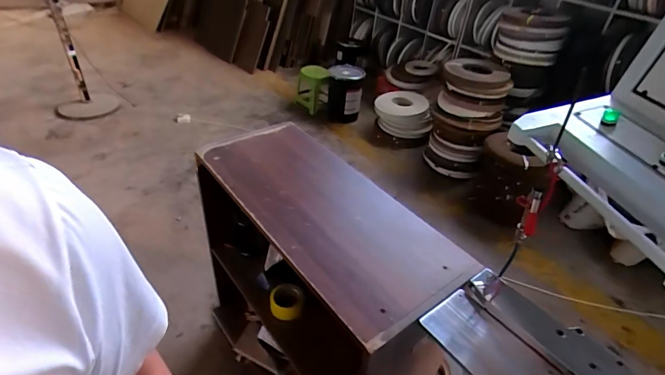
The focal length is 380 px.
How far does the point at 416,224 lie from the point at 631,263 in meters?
1.723

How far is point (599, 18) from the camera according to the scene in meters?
2.106

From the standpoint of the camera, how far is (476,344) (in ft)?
2.375

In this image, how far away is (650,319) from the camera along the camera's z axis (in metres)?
1.854

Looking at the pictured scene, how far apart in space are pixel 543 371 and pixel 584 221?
6.239ft

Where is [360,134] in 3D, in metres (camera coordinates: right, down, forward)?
(0.213, -0.395, 2.868)

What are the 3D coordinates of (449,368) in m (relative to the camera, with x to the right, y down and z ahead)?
(0.460, 0.707, 1.499)

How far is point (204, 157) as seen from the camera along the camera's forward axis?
1100 mm

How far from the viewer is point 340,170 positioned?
112.3cm

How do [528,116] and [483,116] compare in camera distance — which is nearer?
[528,116]

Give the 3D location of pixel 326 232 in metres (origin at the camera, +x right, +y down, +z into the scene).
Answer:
(-0.015, 0.105, 0.903)

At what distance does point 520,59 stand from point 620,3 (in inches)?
20.94

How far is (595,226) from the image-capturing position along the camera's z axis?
2.185m

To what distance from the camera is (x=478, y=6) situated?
8.076ft

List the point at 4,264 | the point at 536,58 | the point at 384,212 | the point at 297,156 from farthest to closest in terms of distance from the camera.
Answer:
1. the point at 536,58
2. the point at 297,156
3. the point at 384,212
4. the point at 4,264

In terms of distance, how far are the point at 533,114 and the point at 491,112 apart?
149.5 cm

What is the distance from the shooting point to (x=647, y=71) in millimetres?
769

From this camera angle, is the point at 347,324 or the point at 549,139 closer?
the point at 347,324

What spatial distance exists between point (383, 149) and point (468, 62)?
82.7 centimetres

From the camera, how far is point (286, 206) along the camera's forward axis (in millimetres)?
966

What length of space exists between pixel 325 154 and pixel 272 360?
2.585ft

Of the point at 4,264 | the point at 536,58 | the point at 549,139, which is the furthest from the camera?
the point at 536,58

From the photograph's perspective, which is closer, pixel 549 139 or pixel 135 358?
pixel 135 358
